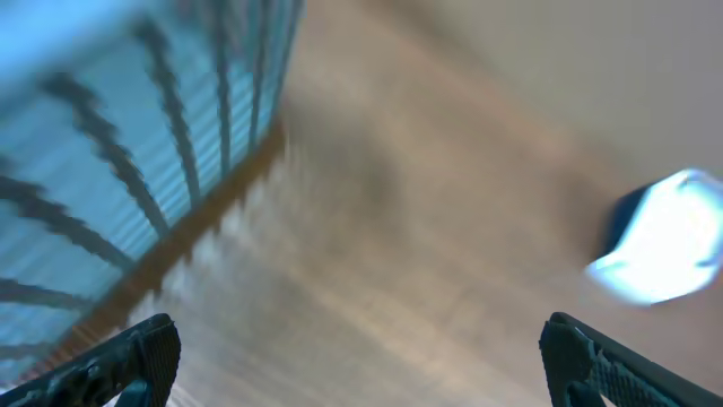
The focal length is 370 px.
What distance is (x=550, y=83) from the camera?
1.563 ft

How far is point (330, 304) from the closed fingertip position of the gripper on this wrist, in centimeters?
27.6

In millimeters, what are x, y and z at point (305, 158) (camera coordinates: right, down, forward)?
(-67, -52, 421)

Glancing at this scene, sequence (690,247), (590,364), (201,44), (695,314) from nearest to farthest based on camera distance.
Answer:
(590,364) < (201,44) < (690,247) < (695,314)

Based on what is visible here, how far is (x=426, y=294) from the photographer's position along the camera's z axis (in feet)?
1.283

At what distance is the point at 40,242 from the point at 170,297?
0.177m

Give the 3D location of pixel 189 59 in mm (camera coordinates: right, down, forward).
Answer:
(-84, -70, 175)

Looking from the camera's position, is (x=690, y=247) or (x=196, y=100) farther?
(x=690, y=247)

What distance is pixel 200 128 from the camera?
230 millimetres

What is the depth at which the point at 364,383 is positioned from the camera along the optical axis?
340 millimetres

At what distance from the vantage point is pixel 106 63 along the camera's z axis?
13.3cm

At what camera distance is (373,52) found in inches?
20.40

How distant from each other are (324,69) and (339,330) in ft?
1.074

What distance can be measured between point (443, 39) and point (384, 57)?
8.4 cm

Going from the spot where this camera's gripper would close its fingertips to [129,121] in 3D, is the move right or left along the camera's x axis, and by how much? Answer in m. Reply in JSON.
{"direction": "left", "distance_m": 0.105}

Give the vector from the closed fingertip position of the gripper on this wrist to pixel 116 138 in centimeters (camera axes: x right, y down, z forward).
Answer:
(-11.1, -6.4, 7.0)

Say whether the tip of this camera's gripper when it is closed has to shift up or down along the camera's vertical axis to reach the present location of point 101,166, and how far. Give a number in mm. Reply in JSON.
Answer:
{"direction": "up", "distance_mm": 51}

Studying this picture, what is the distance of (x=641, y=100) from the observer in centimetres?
43.4

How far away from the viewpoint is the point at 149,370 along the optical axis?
8.3cm

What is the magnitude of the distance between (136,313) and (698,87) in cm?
60.9

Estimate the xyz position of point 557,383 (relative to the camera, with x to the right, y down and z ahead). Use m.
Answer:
(0.047, 0.043, 0.088)

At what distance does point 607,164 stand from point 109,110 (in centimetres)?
58.6

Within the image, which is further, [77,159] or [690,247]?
[690,247]

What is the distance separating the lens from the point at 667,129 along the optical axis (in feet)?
1.452

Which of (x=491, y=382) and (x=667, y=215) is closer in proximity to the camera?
(x=491, y=382)

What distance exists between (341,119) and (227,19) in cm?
27.9

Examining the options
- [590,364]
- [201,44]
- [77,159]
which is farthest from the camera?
[201,44]
